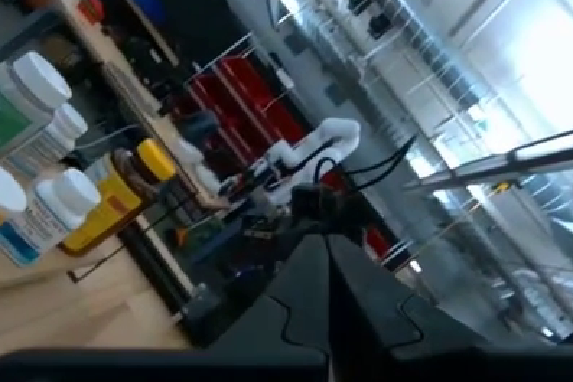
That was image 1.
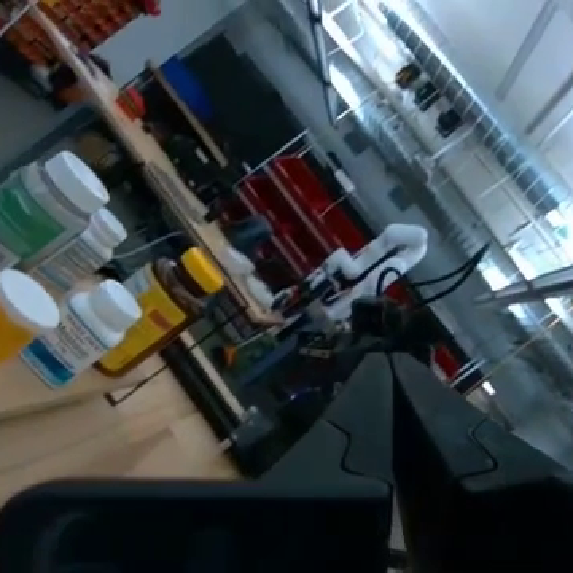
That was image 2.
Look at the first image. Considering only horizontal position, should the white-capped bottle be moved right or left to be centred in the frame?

right

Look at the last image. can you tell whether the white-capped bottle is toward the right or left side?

left

